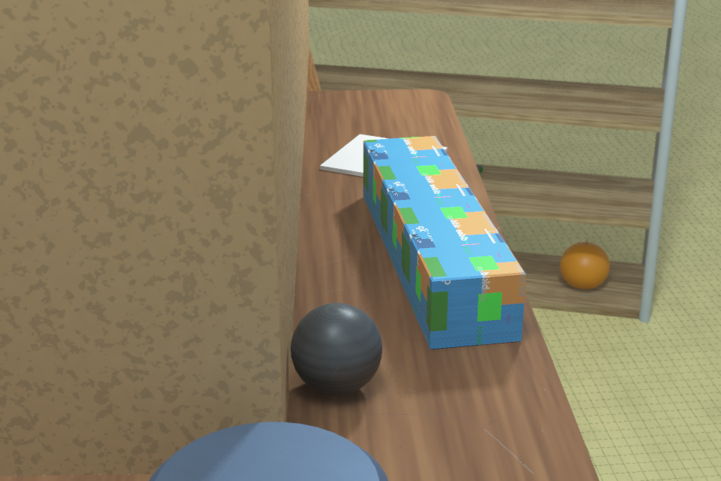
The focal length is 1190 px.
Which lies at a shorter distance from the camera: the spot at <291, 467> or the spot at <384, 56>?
I'd say the spot at <291, 467>.
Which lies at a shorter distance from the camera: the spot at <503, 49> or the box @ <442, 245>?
I'd say the box @ <442, 245>.
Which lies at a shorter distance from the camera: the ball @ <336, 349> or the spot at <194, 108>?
I'd say the spot at <194, 108>.
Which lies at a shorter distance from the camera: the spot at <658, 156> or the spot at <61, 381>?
I'd say the spot at <61, 381>.
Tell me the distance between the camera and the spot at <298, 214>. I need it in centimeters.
The depth is 68.1 cm.
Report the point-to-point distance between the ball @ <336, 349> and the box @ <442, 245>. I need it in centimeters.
Close to 10.0 cm.
